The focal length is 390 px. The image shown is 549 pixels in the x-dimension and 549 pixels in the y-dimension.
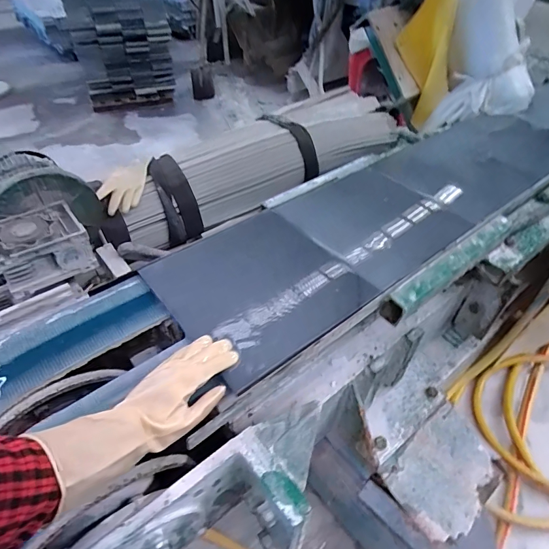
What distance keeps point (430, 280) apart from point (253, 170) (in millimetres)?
575

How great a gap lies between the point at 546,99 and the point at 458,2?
44.6 centimetres

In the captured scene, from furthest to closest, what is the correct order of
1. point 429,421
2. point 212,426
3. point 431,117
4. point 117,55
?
point 117,55 → point 431,117 → point 429,421 → point 212,426

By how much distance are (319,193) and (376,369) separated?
0.42 metres

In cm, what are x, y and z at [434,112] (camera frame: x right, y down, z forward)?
(51.7, -52.6, 126.1)

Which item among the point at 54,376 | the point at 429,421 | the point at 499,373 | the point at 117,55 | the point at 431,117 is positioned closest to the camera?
the point at 54,376

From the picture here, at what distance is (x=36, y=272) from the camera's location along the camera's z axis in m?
0.65

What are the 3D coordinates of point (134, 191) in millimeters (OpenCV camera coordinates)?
(-348, -207, 967)

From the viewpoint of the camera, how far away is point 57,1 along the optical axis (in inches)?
62.99

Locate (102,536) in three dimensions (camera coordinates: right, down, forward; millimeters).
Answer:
(-202, 307, 456)

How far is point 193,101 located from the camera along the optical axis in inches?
99.78

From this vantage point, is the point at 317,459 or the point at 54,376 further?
the point at 317,459

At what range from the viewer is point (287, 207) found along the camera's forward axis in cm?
88.9

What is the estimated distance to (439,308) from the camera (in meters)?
0.87

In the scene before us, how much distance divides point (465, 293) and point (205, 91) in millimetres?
2298

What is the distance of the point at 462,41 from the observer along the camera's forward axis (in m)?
1.16

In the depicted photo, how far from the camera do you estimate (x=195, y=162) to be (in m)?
1.04

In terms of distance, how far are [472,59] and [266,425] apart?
121.8cm

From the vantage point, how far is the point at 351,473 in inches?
34.87

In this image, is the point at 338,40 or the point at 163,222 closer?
the point at 163,222

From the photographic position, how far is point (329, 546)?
105.1cm

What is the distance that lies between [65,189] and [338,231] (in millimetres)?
631

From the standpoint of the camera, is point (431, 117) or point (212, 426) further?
point (431, 117)
